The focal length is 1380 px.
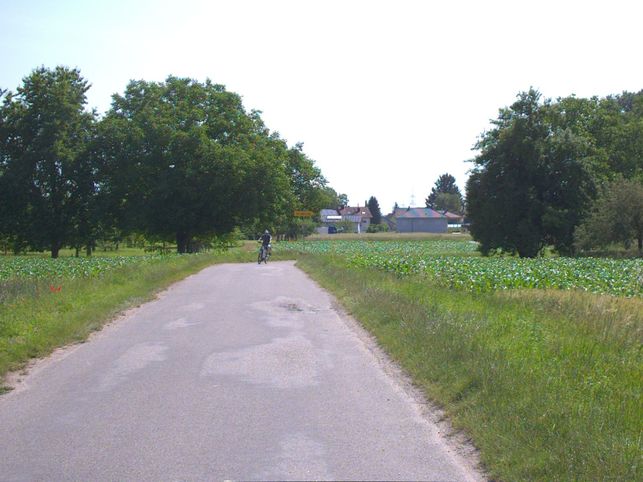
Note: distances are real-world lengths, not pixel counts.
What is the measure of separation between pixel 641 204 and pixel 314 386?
63382 millimetres

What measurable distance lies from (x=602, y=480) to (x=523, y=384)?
9.82 feet

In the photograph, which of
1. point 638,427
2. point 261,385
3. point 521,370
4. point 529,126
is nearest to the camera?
point 638,427

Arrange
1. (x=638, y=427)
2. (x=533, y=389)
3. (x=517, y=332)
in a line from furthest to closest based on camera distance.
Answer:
(x=517, y=332) > (x=533, y=389) > (x=638, y=427)

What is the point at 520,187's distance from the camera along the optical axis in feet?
257

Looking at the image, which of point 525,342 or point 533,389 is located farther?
point 525,342

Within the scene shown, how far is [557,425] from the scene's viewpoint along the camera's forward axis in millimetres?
8935

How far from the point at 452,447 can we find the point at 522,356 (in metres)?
3.22

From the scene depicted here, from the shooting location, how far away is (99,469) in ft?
28.1

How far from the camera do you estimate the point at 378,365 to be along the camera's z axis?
47.5 feet

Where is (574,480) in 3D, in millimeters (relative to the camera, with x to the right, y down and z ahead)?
(1372, 1290, 7450)

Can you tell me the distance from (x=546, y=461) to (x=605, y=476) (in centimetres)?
92

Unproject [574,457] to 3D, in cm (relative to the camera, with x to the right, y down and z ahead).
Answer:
(147, 125, 801)

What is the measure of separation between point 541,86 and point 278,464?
239 ft

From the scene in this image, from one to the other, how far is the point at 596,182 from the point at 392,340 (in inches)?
2520

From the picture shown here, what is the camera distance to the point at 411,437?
9739mm

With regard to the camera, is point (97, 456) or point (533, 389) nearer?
point (97, 456)

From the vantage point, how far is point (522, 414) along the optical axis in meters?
9.71

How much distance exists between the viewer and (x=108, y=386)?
12970 mm

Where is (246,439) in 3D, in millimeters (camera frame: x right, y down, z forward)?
(-523, 1384, 9683)

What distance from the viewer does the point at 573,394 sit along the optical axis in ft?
32.6

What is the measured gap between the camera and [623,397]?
10065 millimetres

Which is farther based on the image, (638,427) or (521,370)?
(521,370)
